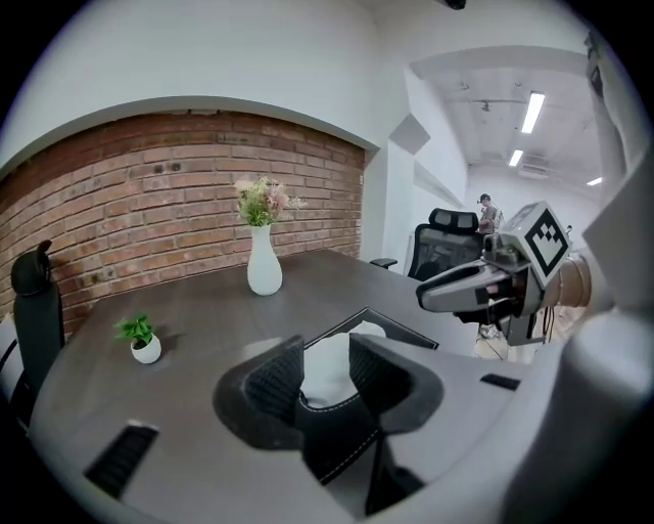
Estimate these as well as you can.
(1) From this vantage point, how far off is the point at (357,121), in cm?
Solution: 67.7 cm.
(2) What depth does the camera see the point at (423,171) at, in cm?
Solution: 133.3 cm.
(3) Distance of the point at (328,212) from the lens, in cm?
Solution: 89.7 cm.
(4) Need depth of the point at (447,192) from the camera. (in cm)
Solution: 207.3 cm.
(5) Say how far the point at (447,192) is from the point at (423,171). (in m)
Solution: 1.252 m.
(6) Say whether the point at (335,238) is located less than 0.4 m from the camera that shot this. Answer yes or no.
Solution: No.
